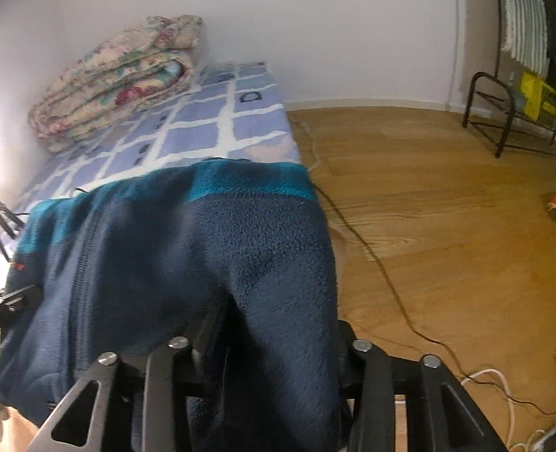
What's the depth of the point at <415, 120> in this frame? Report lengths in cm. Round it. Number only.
107

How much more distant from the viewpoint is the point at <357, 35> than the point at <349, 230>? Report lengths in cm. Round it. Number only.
26

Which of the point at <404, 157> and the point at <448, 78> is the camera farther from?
point at <448, 78>

